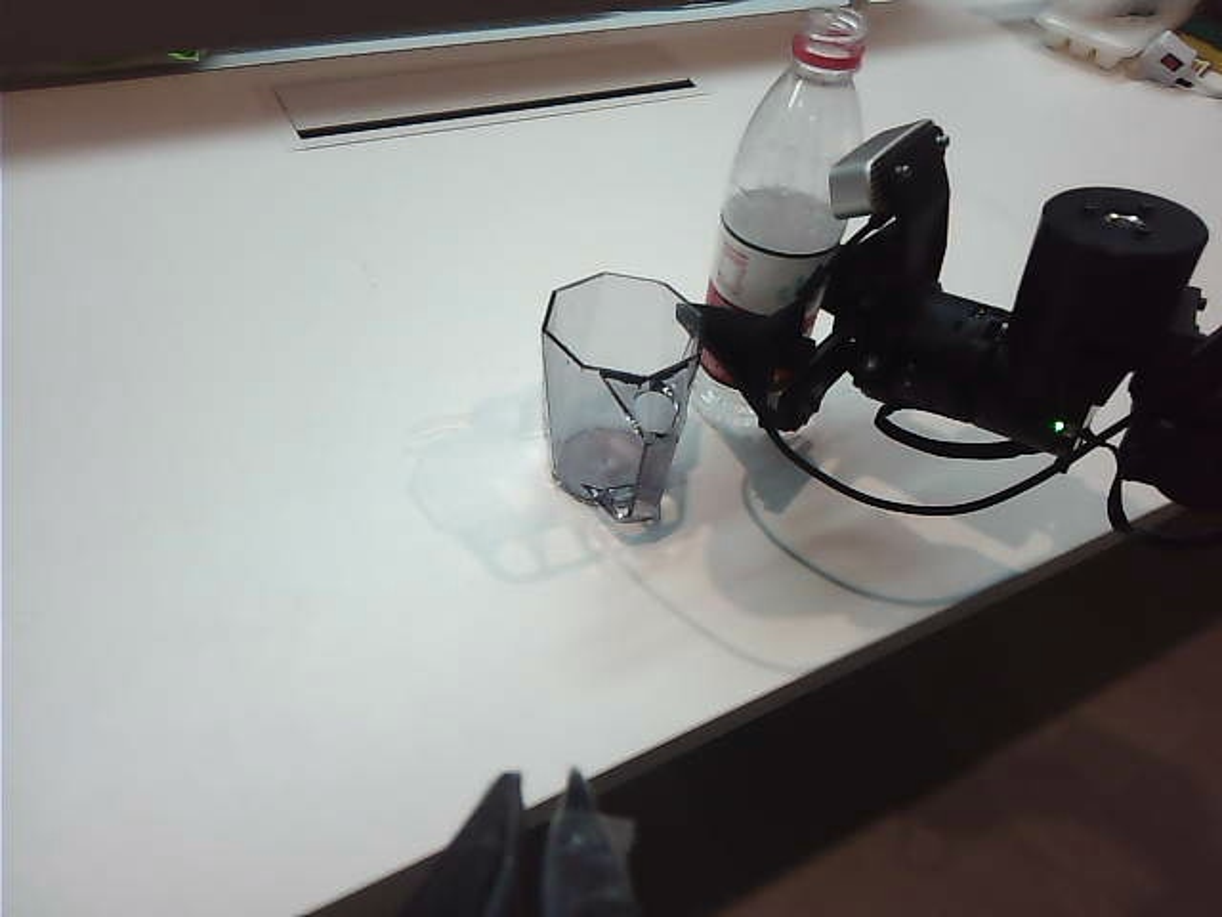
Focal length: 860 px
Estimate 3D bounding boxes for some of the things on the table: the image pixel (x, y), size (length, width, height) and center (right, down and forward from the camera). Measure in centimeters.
clear glass cup: [621, 352], [8.3, 7.4, 10.3], [0.0, -2.9, 45.6] cm

